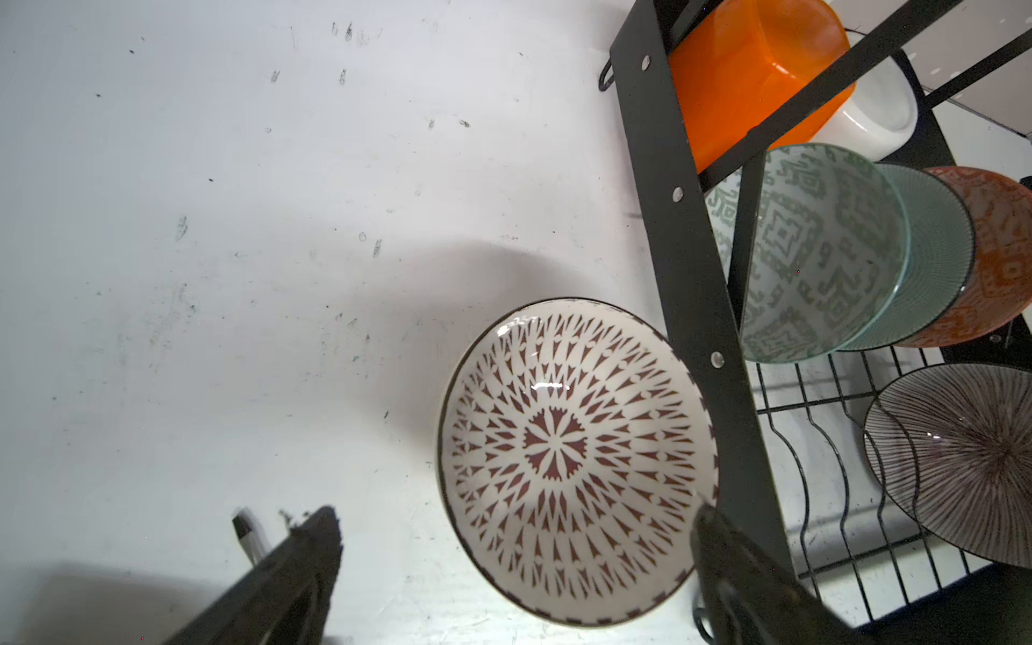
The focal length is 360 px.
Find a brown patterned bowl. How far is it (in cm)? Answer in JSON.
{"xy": [578, 444], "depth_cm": 18.5}
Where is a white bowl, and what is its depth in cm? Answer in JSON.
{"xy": [872, 124], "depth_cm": 26.8}
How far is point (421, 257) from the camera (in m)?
0.227
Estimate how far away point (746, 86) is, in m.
0.221
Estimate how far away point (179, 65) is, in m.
0.216
